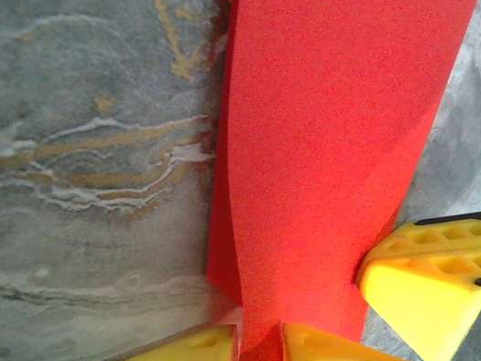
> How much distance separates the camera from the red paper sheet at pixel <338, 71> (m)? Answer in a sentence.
The range from the camera to the red paper sheet at pixel <338, 71> is 0.086 m.
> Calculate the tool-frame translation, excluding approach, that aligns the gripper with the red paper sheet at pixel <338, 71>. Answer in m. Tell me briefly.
Go 0.019 m to the right and 0.064 m up.
